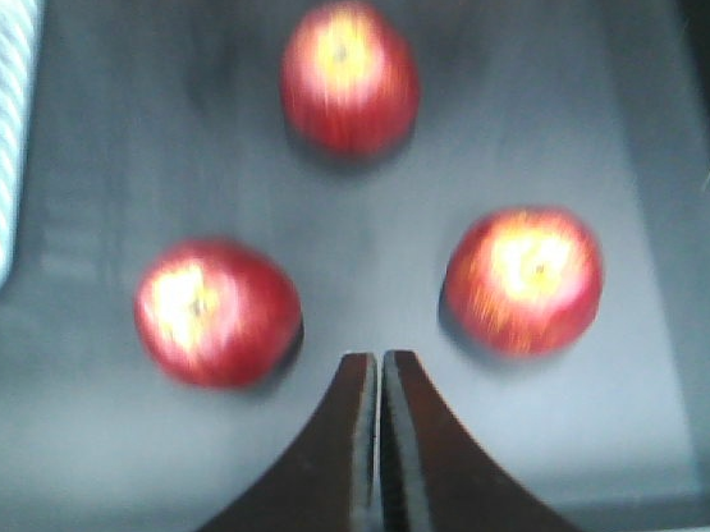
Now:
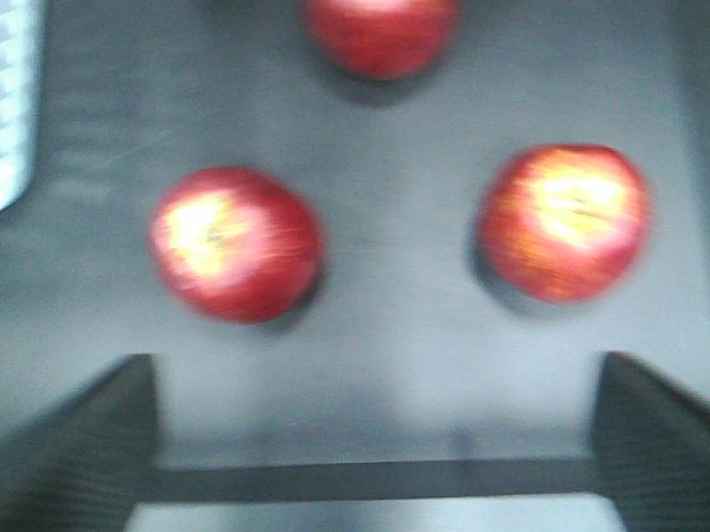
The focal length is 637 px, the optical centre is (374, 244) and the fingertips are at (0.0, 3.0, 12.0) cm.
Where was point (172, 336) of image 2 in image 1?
[154, 407]
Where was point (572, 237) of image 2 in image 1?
[531, 294]
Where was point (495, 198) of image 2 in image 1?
[462, 261]
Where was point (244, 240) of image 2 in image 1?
[223, 309]
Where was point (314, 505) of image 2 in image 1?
out of view
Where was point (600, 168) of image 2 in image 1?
[553, 229]
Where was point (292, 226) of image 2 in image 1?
[269, 294]
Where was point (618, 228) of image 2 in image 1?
[573, 284]
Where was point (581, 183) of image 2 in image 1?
[537, 244]
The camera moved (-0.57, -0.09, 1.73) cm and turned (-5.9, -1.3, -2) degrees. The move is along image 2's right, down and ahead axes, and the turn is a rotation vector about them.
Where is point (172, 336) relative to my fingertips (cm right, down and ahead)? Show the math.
Match in image 1: (154, 407)
Lens distortion: small
Corrected for the turn = (154, 407) rotated by (5.9, 1.3, 2) degrees = (170, 330)
Parallax in y = 330 − 336 = -6 px, too small to triangulate
Depth by eye ≈ 33.3 cm
Right of the camera = (x − centre x) × depth / focal length = (172 − 374) × 33.3 / 637 = -10.6 cm
Down from the camera = (y − centre y) × depth / focal length = (336 − 244) × 33.3 / 637 = 4.8 cm
Offset = (right, down, depth) − fingertips = (-10.6, 4.8, 33.3) − (0.0, 3.0, 12.0) = (-10.6, 1.8, 21.3) cm
Would closing now pinch that exact spot? no
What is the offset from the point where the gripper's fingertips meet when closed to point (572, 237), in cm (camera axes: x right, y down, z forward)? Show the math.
Match in image 1: (531, 294)
Lens distortion: small
Corrected for the turn = (531, 294) rotated by (5.9, 1.3, 2) degrees = (545, 234)
Parallax in x = 545 − 572 = -27 px
Pixels from centre = 545 − 374 = 171 px
Depth = (focal length × move right − pixels from centre × move ahead) / parallax = (637 × (-0.57) − 171 × 1.73) / (-27) = (-363.09 − 295.83) / (-27) = -658.92 / (-27) = 24.4 cm
Right of the camera = (x − centre x) × depth / focal length = (572 − 374) × 24.4 / 637 = 7.6 cm
Down from the camera = (y − centre y) × depth / focal length = (237 − 244) × 24.4 / 637 = -0.3 cm
Offset = (right, down, depth) − fingertips = (7.6, -0.3, 24.4) − (0.0, 3.0, 12.0) = (7.6, -3.3, 12.4) cm
Would closing now pinch that exact spot? no
